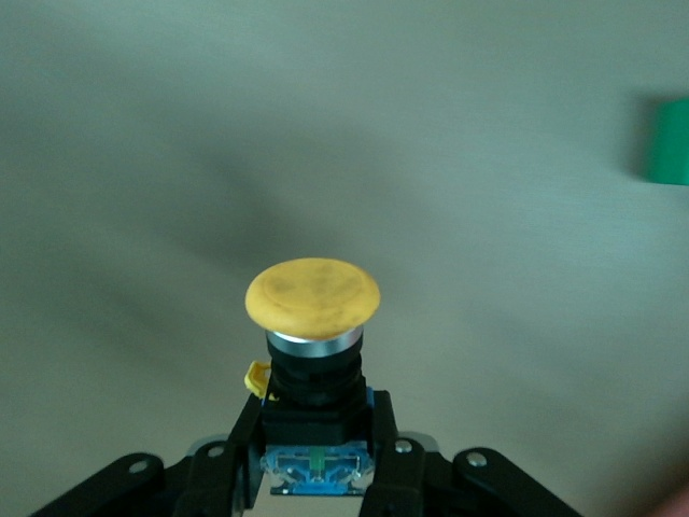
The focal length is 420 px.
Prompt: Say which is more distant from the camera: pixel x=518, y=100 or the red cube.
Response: Not visible.

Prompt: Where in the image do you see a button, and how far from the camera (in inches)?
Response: x=313, y=335, 4.4 inches

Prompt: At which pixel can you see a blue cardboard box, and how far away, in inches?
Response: Can't see any blue cardboard box.

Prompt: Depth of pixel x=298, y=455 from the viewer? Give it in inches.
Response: 5.2 inches.

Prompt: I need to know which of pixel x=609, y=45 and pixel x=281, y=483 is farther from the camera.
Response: Pixel x=609, y=45.

